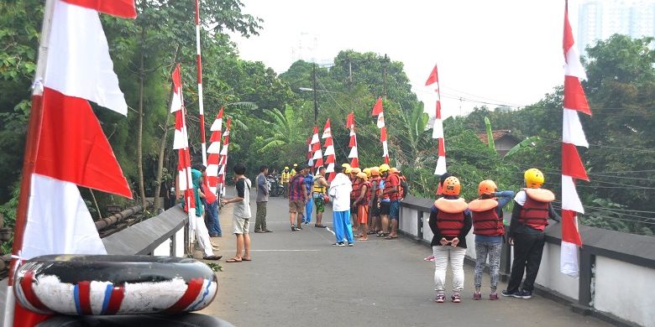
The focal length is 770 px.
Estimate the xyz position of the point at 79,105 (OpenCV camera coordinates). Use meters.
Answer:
(-1.40, -0.33, 4.33)

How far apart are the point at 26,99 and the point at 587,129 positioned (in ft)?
76.1

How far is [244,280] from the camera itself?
11992 millimetres

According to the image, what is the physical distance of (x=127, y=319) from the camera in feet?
10.6

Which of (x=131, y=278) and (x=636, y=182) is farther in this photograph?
(x=636, y=182)

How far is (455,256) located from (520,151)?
93.9ft

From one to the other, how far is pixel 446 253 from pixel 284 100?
5703 centimetres

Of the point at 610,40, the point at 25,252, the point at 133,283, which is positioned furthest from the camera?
the point at 610,40

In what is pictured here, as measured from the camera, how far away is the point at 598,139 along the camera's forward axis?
32000 millimetres

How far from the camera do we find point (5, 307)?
3979mm

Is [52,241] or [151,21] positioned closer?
[52,241]

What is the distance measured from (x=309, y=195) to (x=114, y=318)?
767 inches

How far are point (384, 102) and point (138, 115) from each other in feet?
55.9

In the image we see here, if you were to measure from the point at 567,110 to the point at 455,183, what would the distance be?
1609 mm

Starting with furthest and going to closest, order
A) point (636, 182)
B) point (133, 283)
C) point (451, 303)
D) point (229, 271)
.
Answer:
point (636, 182), point (229, 271), point (451, 303), point (133, 283)

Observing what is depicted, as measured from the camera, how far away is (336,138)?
36844mm

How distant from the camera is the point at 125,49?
17.0 meters

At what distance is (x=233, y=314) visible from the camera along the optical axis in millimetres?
9242

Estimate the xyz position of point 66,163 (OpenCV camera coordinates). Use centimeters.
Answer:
(-145, 0, 427)

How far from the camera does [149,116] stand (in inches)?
880

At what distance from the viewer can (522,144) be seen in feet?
108

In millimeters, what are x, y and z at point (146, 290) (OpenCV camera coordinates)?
(-704, 495, 2986)
